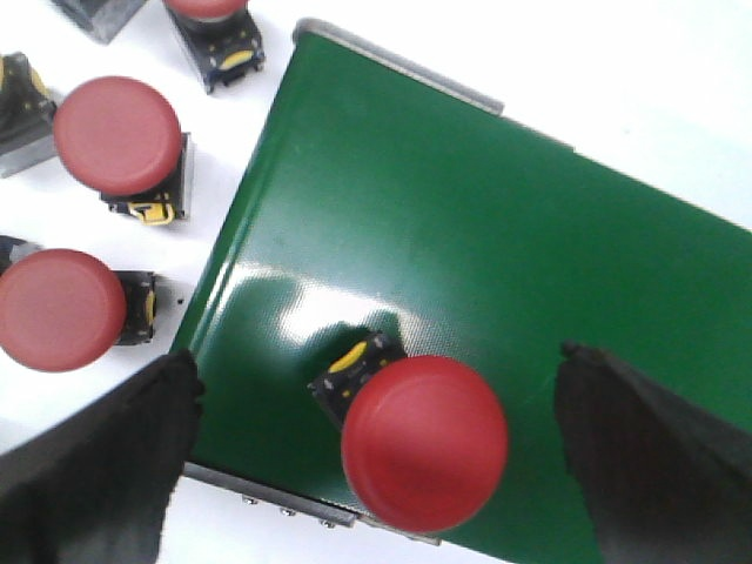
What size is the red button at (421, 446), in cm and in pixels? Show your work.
Physical size ≈ 4.0 cm
Opposite edges: (365, 503), (486, 383)
Apparent size = √((486 − 365)² + (503 − 383)²) = 170 px
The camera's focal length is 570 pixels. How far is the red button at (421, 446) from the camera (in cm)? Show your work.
Depth = focal length × physical size ÷ apparent size = 570 × 4.0 ÷ 170 = 13.4 cm
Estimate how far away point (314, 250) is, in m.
0.20
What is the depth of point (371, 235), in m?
0.20
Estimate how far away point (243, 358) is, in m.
0.19
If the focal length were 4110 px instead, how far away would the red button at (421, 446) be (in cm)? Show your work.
Depth = focal length × physical size ÷ apparent size = 4110 × 4.0 ÷ 170 = 96.7 cm
